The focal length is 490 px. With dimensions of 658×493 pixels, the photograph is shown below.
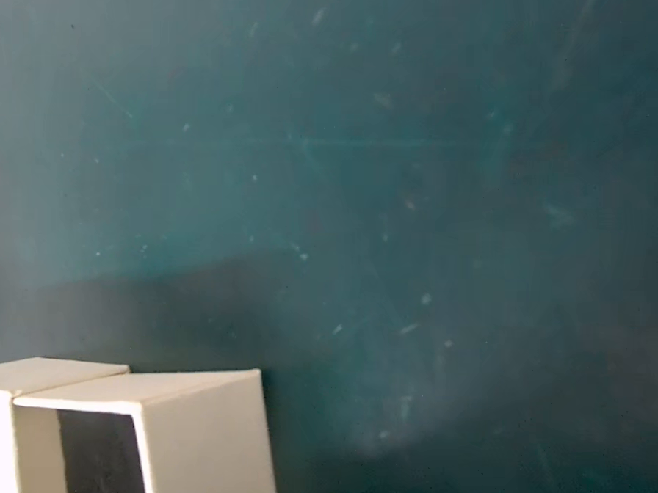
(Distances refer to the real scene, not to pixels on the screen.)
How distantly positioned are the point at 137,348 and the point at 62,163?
75 millimetres

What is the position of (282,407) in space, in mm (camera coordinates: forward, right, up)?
(106, -11, -33)

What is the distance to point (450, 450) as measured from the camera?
0.083 m

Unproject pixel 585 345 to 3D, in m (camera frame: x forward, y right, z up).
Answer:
(0.073, 0.034, -0.013)

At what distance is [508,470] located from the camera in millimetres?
78

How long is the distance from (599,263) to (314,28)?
6.4 cm

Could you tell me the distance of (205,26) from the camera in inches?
4.79

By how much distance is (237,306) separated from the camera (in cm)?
11.5

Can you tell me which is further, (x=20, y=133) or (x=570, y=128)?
(x=20, y=133)

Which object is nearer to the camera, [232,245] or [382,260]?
[382,260]

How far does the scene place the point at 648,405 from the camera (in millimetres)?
68

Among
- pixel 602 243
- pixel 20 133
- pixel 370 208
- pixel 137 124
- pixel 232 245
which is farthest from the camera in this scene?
pixel 20 133

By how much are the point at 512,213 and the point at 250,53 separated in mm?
65

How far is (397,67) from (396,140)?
0.011 metres

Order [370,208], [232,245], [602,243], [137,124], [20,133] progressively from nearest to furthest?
[602,243]
[370,208]
[232,245]
[137,124]
[20,133]

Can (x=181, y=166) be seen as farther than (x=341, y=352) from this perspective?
Yes

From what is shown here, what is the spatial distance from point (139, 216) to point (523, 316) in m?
0.105

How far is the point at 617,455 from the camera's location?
7.0 cm

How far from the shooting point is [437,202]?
0.086 m

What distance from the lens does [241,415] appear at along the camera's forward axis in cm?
10.0

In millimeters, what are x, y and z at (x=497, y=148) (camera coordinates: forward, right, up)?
(81, 24, 13)

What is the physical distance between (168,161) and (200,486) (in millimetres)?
79

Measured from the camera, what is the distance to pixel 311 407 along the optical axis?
0.331 ft
